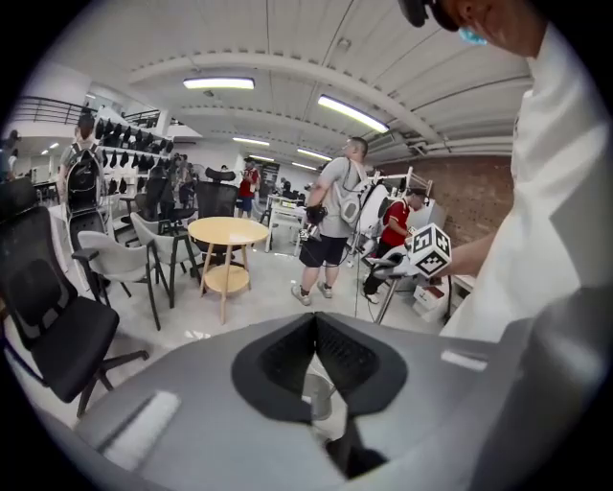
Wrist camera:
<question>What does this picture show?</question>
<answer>A wide fisheye view from a gripper in a busy indoor workspace, with several people standing around, chairs, and a round wooden table.</answer>
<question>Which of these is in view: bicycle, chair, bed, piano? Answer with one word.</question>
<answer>Chair</answer>
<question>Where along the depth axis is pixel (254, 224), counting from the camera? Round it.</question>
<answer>The camera is 1.2 m from pixel (254, 224).</answer>
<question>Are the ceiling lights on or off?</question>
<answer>They are on.</answer>
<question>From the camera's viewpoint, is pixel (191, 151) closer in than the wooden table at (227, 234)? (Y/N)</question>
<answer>N.</answer>
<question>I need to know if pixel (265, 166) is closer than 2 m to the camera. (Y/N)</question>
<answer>N.</answer>
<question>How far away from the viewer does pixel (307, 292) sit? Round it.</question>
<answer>Looks like 1.5 m.</answer>
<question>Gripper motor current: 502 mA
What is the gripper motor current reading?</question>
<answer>The gripper motor current is 502 mA.</answer>
